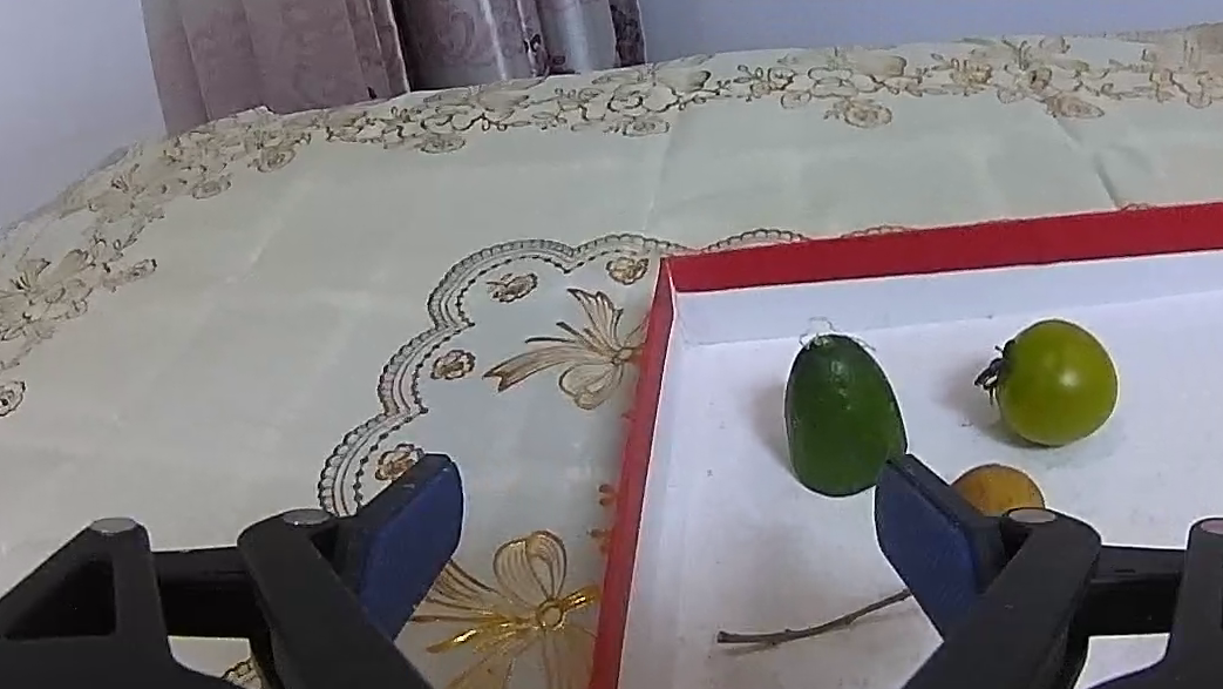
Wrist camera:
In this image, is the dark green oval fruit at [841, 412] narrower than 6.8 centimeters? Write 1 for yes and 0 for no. 1
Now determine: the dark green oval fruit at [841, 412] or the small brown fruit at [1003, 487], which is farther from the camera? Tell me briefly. The dark green oval fruit, by depth.
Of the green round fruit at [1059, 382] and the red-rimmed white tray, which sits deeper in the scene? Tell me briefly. That would be the red-rimmed white tray.
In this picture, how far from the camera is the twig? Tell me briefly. 19.6 centimeters, roughly.
